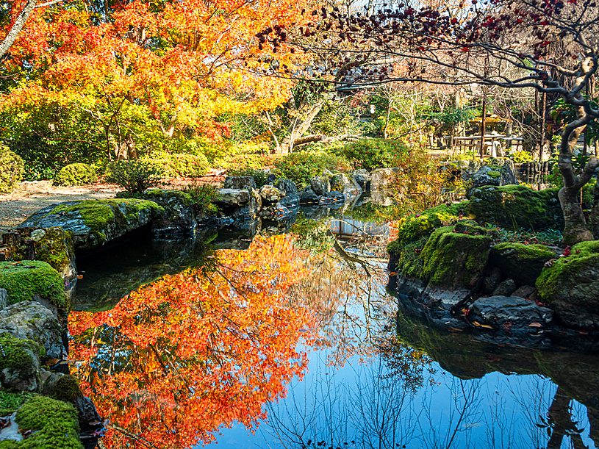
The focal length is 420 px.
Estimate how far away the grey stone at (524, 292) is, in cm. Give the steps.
Edges: (510, 295), (535, 289)
Actual size ≈ 30.0 cm
Size in the image = sqrt((535 - 510)^2 + (295 - 289)^2) = 26 px
Distance from the camera = focal length * actual size / size in the image = 420 * 30.0 / 26 = 484.6 cm
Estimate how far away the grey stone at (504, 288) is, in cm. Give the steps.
Edges: (493, 295), (510, 278)
Actual size ≈ 29.0 cm
Size in the image = sqrt((510 - 493)^2 + (295 - 278)^2) = 24 px
Distance from the camera = focal length * actual size / size in the image = 420 * 29.0 / 24 = 507.5 cm
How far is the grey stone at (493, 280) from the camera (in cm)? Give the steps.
Edges: (500, 269), (482, 291)
Actual size ≈ 35.6 cm
Size in the image = sqrt((500 - 482)^2 + (291 - 269)^2) = 28 px
Distance from the camera = focal length * actual size / size in the image = 420 * 35.6 / 28 = 534.0 cm
